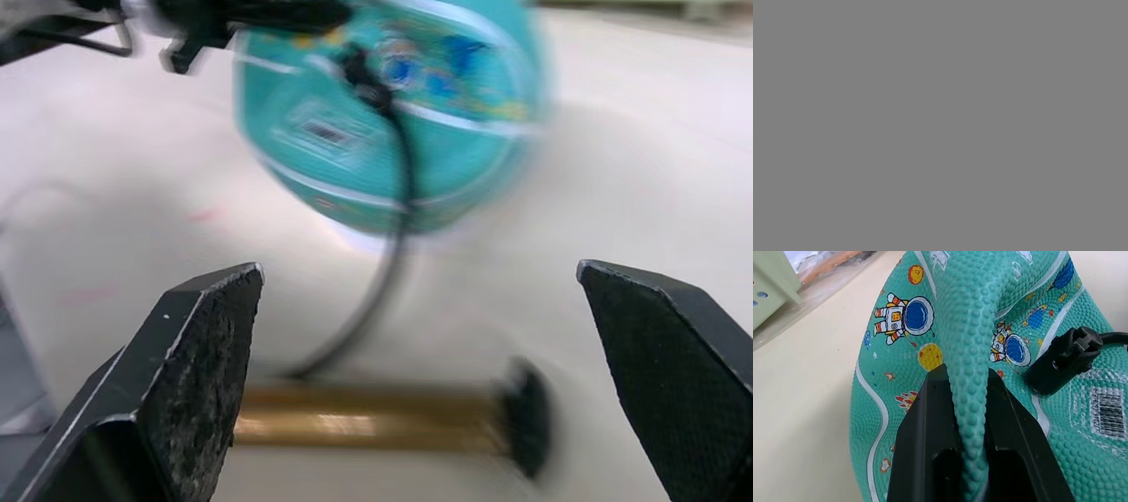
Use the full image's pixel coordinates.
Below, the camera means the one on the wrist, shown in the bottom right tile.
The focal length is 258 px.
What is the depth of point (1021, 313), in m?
0.131
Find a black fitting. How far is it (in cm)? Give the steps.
Location: (1062, 359)
Edge pixels: (1028, 383), (1098, 335)
Size in pixels = √((1098 − 1028)² + (383 − 335)²) = 85 px
Physical size ≈ 3.8 cm
Depth = focal length × physical size ÷ size in pixels = 258 × 3.8 ÷ 85 = 11.5 cm
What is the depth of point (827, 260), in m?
0.455
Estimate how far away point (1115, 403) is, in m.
0.120
